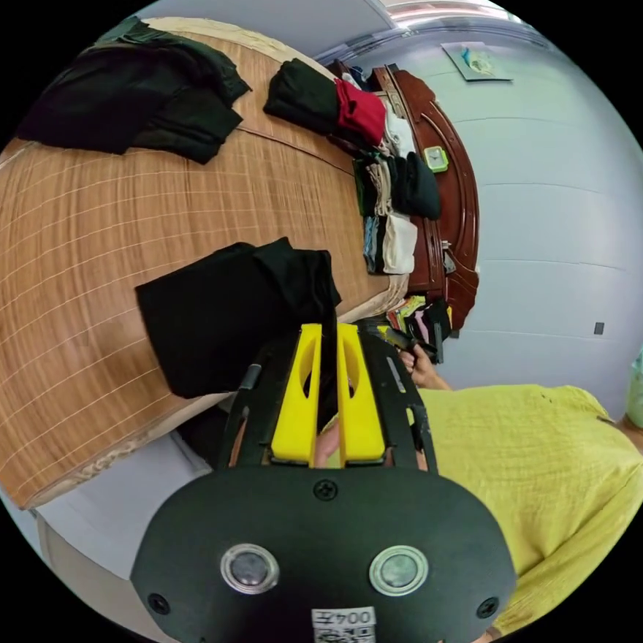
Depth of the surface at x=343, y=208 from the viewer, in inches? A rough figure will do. The distance from the camera to the surface at x=343, y=208 is 35 in.
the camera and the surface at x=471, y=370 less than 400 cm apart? yes
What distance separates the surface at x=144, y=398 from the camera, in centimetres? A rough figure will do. The camera is separated from the surface at x=144, y=398 by 32 cm.
